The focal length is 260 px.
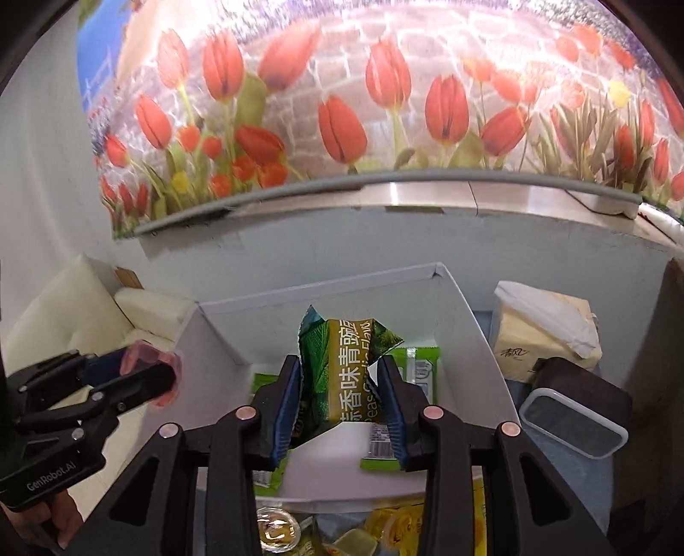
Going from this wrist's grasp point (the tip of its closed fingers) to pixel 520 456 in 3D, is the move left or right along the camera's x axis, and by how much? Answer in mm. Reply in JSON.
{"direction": "right", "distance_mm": 53}

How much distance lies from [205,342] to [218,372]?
4.3 centimetres

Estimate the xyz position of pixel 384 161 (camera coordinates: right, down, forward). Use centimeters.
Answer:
(6.4, -18.4, 32.2)

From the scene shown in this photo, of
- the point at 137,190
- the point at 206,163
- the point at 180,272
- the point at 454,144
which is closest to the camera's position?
the point at 454,144

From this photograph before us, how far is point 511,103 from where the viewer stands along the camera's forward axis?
0.210m

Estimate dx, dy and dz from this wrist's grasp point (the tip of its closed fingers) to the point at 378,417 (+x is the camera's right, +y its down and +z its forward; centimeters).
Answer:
(1.6, 1.6, -2.5)

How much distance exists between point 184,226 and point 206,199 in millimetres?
190

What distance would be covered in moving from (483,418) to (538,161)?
337mm

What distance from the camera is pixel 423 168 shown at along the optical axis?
314mm

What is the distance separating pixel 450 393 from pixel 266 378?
0.738ft

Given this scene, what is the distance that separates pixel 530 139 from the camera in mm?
233

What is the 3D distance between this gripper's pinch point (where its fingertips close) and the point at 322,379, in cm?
2.3

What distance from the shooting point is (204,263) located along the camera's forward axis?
0.618m

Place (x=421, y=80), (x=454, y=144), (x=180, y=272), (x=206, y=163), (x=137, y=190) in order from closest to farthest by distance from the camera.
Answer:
(x=421, y=80), (x=454, y=144), (x=206, y=163), (x=137, y=190), (x=180, y=272)

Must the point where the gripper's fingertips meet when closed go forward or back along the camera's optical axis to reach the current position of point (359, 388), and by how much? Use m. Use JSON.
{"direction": "back", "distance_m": 0.025}

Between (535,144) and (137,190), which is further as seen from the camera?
(137,190)

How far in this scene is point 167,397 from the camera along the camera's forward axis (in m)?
0.122

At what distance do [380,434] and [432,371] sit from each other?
0.091 m

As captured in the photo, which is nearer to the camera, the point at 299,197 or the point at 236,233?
the point at 299,197

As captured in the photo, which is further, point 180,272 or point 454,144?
point 180,272

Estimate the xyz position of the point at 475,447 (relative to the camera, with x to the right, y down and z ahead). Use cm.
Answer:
(4.3, 4.7, 6.4)

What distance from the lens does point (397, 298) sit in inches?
10.99

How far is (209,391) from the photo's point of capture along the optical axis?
0.891 ft

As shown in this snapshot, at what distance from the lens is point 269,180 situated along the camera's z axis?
380mm

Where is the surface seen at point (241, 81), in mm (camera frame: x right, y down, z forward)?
(-140, -314, 270)

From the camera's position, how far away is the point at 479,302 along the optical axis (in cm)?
40.5

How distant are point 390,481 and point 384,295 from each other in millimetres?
191
